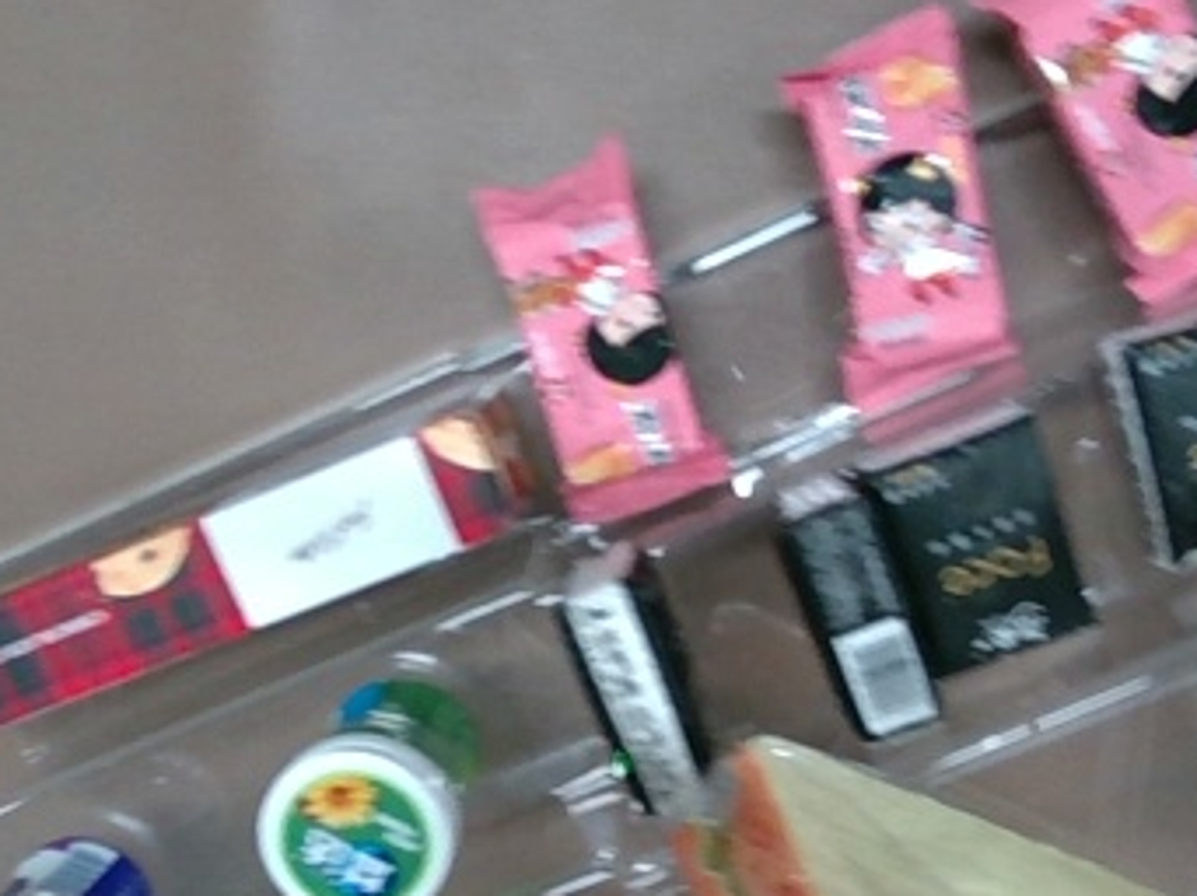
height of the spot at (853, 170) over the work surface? 67 mm
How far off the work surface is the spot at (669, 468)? 62 mm
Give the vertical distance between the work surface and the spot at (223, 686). 24 mm
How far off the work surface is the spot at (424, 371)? 0 mm
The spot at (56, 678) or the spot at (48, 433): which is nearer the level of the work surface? The spot at (48, 433)
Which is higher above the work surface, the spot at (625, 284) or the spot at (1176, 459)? The spot at (1176, 459)
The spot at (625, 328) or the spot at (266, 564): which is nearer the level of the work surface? The spot at (625, 328)
